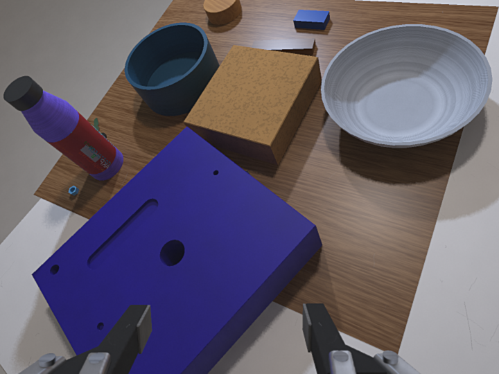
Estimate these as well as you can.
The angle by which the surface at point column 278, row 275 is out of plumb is 0 deg.
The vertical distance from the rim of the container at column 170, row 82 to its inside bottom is 4.2 cm.
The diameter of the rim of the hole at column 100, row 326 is 0.6 cm.
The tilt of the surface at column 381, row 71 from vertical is 58 deg.
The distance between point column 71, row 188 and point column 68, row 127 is 10.1 cm.
